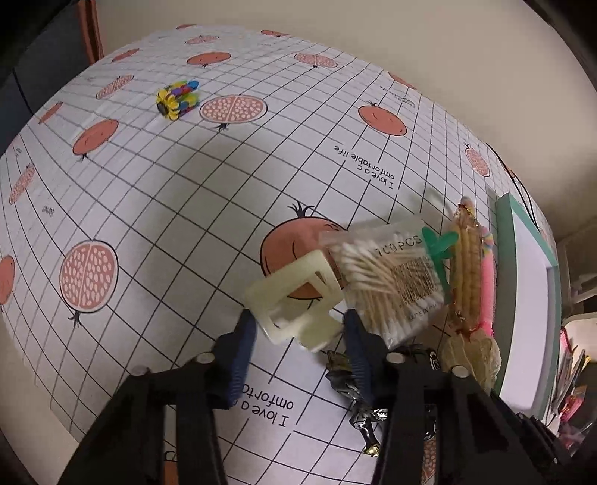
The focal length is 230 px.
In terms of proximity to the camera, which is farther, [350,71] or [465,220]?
[350,71]

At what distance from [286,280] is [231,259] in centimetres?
4.9

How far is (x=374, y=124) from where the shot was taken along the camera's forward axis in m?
0.233

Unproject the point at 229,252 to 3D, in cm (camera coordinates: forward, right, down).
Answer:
(15.1, -4.6, -0.3)

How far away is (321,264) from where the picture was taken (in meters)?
0.128

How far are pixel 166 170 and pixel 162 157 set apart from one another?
0.019m

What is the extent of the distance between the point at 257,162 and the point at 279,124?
5.9 cm

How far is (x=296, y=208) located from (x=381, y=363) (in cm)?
12.8

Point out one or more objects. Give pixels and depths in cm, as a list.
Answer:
- desk [149, 193]: 15.4 cm
- colourful beaded toy [177, 98]: 16.4 cm

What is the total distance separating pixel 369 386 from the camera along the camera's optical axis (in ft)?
0.225

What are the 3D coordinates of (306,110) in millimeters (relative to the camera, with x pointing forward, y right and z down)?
(218, 11, -164)

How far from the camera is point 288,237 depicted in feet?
0.533

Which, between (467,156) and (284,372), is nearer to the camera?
(284,372)

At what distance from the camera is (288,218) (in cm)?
16.8

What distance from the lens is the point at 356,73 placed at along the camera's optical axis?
0.285m

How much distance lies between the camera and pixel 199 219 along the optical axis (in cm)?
15.5

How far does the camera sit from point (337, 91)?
0.246m
